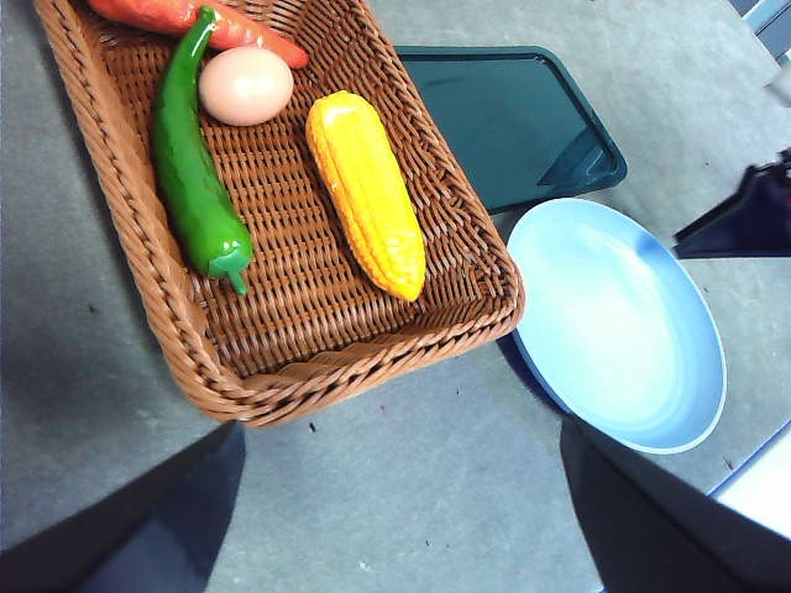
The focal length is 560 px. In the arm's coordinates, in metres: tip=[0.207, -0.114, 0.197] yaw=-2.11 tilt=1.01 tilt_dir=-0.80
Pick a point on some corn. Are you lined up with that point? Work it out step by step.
Corn: pixel (367, 193)
Where the gripper would land if it went straight down: (263, 564)
Offset right in the image: about 0.023 m
Offset up in the image: about 0.185 m
Image right, in the arm's axes = (cos(yaw), sin(yaw)) = (cos(-2.11), sin(-2.11)) = (-0.513, -0.858)
Image up, in the arm's axes = (-sin(yaw), cos(yaw)) = (0.858, -0.513)
Move = offset right * image right + offset up * image up = 0.023 * (-0.513, -0.858) + 0.185 * (0.858, -0.513) = (0.147, -0.115) m
New position = tip + move = (0.207, -0.114) + (0.147, -0.115) = (0.354, -0.229) m
Length of the move = sqrt(0.147^2 + (-0.115)^2) = 0.187 m
Lined up (within 0.02 m)? 0.187 >= 0.02, so no
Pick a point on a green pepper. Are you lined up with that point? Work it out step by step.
Green pepper: pixel (189, 167)
Where the gripper would land if it went straight down: (263, 564)
Offset right in the image: about -0.072 m
Offset up in the image: about 0.176 m
Image right, in the arm's axes = (cos(yaw), sin(yaw)) = (cos(-2.11), sin(-2.11)) = (-0.513, -0.858)
Image up, in the arm's axes = (-sin(yaw), cos(yaw)) = (0.858, -0.513)
Move = offset right * image right + offset up * image up = -0.072 * (-0.513, -0.858) + 0.176 * (0.858, -0.513) = (0.188, -0.029) m
New position = tip + move = (0.207, -0.114) + (0.188, -0.029) = (0.395, -0.143) m
Length of the move = sqrt(0.188^2 + (-0.029)^2) = 0.190 m
Lined up (within 0.02 m)? 0.190 >= 0.02, so no
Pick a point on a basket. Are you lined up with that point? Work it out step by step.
Basket: pixel (137, 264)
Where the gripper would land if it went straight down: (263, 564)
Offset right in the image: about -0.078 m
Offset up in the image: about 0.099 m
Image right, in the arm's axes = (cos(yaw), sin(yaw)) = (cos(-2.11), sin(-2.11)) = (-0.513, -0.858)
Image up, in the arm's axes = (-sin(yaw), cos(yaw)) = (0.858, -0.513)
Move = offset right * image right + offset up * image up = -0.078 * (-0.513, -0.858) + 0.099 * (0.858, -0.513) = (0.125, 0.016) m
New position = tip + move = (0.207, -0.114) + (0.125, 0.016) = (0.332, -0.098) m
Length of the move = sqrt(0.125^2 + 0.016^2) = 0.126 m
Lined up (within 0.02 m)? 0.126 >= 0.02, so no
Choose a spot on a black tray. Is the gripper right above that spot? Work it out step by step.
Black tray: pixel (507, 117)
Where the gripper would land if it went straight down: (263, 564)
Offset right in the image: about 0.163 m
Offset up in the image: about 0.368 m
Image right, in the arm's axes = (cos(yaw), sin(yaw)) = (cos(-2.11), sin(-2.11)) = (-0.513, -0.858)
Image up, in the arm's axes = (-sin(yaw), cos(yaw)) = (0.858, -0.513)
Move = offset right * image right + offset up * image up = 0.163 * (-0.513, -0.858) + 0.368 * (0.858, -0.513) = (0.232, -0.329) m
New position = tip + move = (0.207, -0.114) + (0.232, -0.329) = (0.439, -0.443) m
Length of the move = sqrt(0.232^2 + (-0.329)^2) = 0.403 m
Lined up (within 0.02 m)? 0.403 >= 0.02, so no
